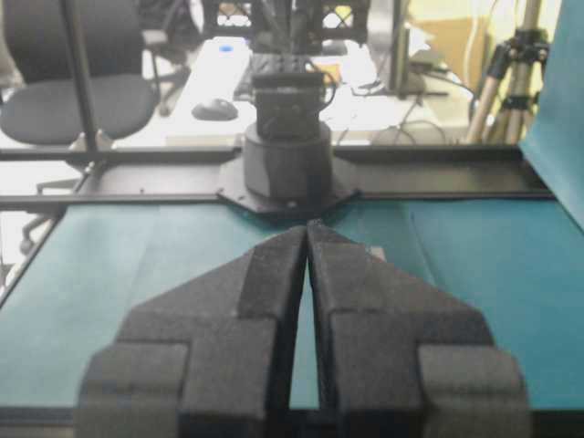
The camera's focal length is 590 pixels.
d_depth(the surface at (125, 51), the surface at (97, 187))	0.99 meters
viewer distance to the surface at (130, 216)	0.63 meters
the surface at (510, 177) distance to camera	0.71 meters
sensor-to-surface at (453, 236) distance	0.59 meters
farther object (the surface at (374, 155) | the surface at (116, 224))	the surface at (374, 155)
